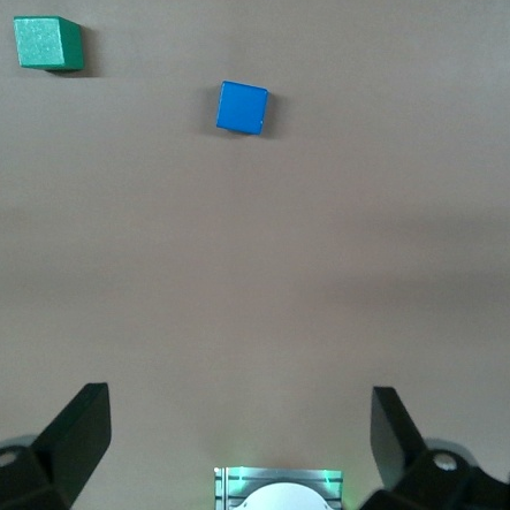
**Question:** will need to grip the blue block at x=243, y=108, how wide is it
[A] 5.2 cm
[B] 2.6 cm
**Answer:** A

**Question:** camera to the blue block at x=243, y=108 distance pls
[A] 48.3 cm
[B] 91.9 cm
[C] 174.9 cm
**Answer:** A

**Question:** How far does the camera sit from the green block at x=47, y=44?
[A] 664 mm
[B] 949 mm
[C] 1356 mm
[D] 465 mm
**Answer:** D

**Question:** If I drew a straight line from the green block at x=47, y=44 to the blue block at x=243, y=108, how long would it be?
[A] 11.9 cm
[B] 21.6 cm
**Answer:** B

